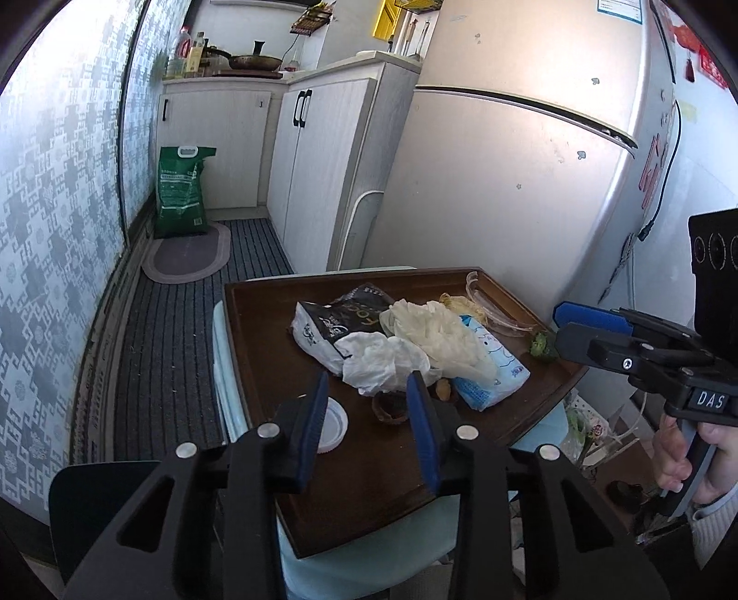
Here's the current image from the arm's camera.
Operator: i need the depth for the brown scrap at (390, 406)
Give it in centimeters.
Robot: 14.7 cm.
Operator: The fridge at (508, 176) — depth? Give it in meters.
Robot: 0.297 m.
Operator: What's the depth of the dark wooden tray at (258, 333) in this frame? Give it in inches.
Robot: 7.0 in.
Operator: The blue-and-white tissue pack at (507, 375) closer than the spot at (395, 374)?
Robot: No.
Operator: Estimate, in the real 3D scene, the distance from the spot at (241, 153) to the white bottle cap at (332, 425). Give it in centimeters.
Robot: 135.3 cm.
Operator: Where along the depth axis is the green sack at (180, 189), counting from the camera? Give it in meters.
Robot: 0.967 m.
